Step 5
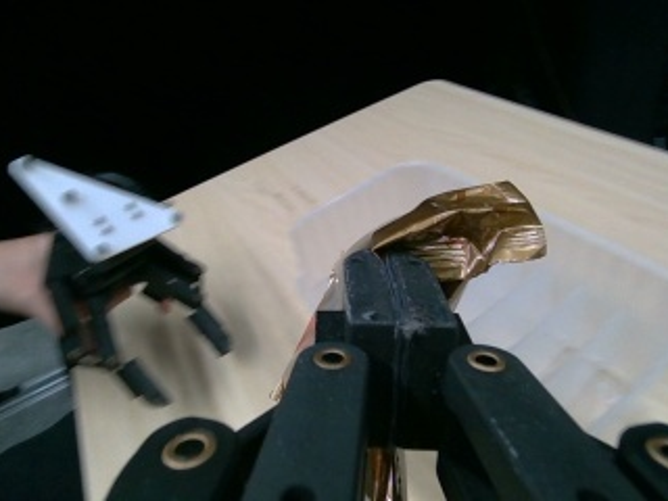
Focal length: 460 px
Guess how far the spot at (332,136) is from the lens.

About 25.1 inches.

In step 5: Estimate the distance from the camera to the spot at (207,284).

It's about 18.0 inches away.

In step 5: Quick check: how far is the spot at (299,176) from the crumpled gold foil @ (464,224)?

The distance is about 18.7 inches.

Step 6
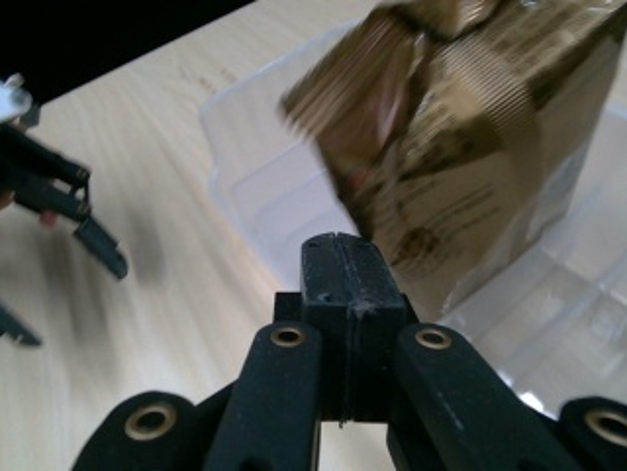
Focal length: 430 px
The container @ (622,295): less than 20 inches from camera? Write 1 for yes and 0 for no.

1

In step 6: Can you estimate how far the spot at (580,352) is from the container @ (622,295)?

About 1.5 inches, straight-line.

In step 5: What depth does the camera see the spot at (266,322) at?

15.7 inches, roughly.

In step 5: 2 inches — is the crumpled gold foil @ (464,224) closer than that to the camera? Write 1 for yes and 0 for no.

0

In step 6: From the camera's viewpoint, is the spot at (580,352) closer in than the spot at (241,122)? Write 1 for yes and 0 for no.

1

